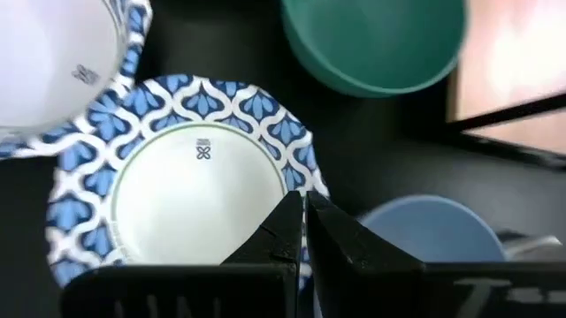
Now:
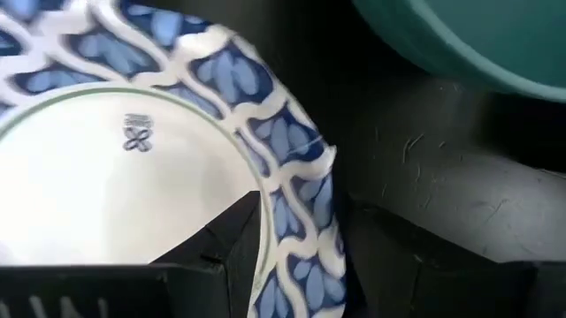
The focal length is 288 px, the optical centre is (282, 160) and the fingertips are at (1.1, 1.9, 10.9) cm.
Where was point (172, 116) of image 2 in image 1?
[222, 137]
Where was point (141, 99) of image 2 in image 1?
[204, 130]
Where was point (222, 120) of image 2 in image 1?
[252, 133]
